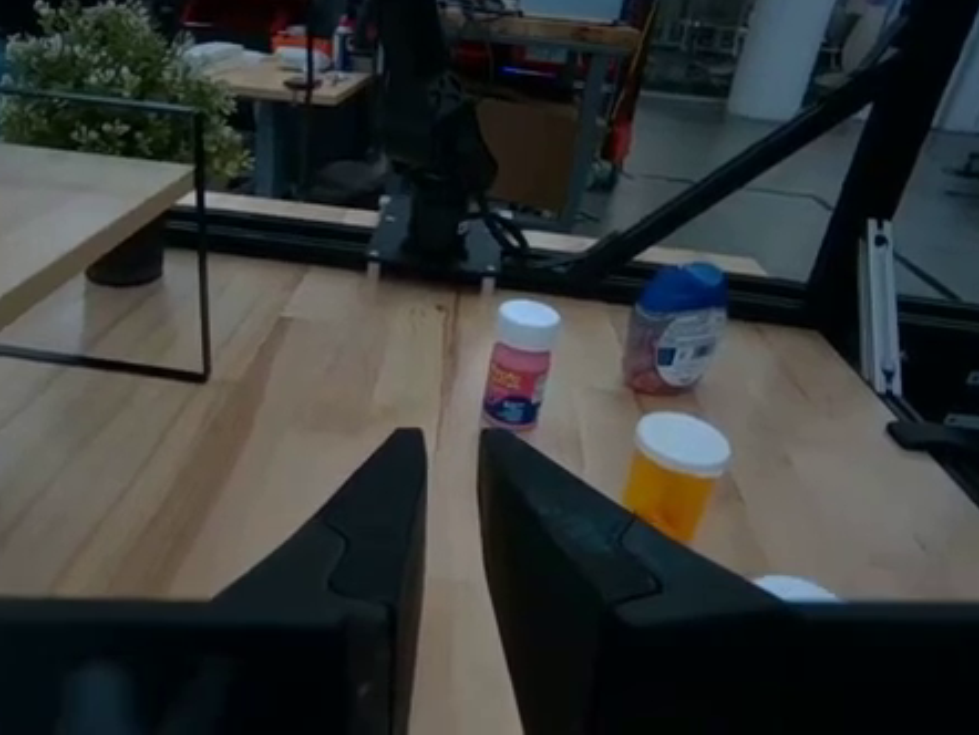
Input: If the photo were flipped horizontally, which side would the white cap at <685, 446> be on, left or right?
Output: left
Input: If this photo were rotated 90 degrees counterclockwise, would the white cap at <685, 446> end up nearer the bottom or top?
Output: top
